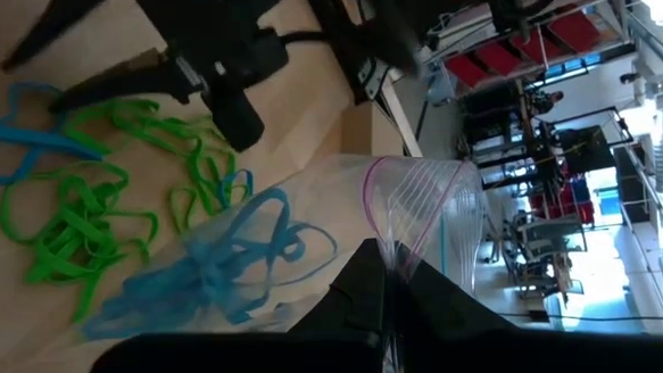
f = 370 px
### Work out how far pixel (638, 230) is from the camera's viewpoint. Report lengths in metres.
It's roughly 4.16 m from the lens.

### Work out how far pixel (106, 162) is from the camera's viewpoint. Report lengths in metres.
It's roughly 0.26 m from the lens.

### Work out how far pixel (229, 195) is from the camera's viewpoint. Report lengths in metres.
It's roughly 0.34 m from the lens.

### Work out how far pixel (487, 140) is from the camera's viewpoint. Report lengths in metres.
It's roughly 4.28 m from the lens.

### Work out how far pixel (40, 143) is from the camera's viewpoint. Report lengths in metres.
It's roughly 0.22 m from the lens.

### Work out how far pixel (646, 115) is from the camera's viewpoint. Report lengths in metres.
It's roughly 4.04 m from the lens.

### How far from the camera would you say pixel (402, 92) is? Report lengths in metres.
Pixel (402, 92) sits about 3.20 m away.

